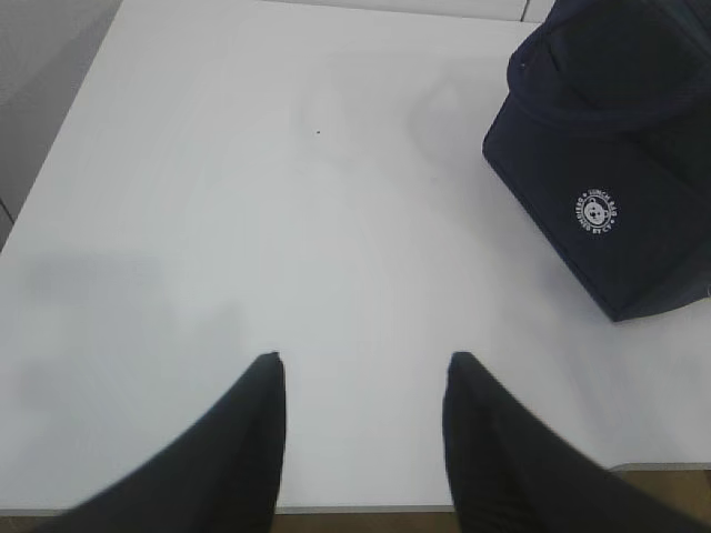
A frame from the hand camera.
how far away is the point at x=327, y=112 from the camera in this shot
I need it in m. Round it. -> 0.56 m.
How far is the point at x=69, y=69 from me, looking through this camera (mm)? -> 737 mm.
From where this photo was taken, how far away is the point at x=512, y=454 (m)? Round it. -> 0.08 m.
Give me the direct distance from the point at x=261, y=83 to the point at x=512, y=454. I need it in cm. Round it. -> 55 cm.
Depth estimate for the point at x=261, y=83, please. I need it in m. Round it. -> 0.58 m.
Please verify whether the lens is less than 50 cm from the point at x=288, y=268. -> Yes.
